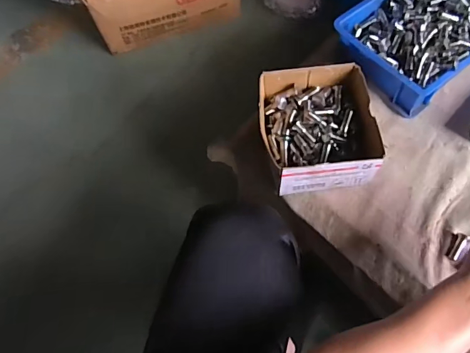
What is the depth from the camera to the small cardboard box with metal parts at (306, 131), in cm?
55.4
